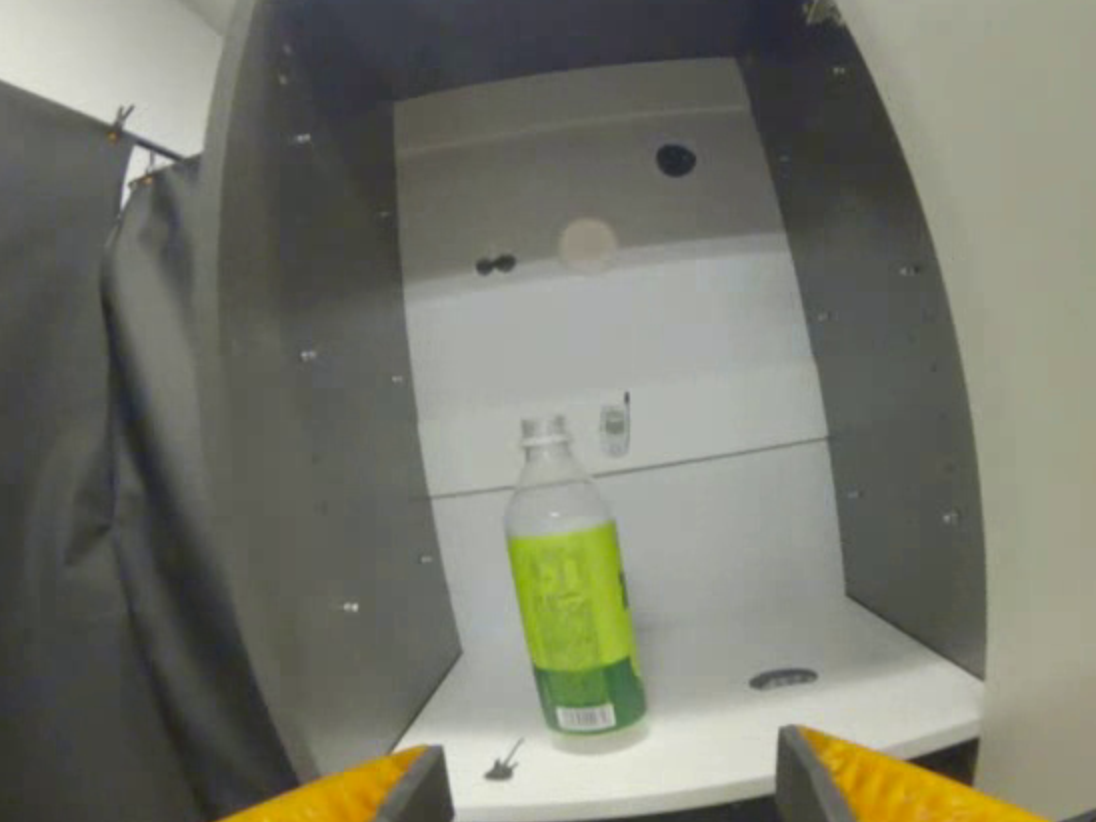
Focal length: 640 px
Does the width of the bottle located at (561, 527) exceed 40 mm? yes
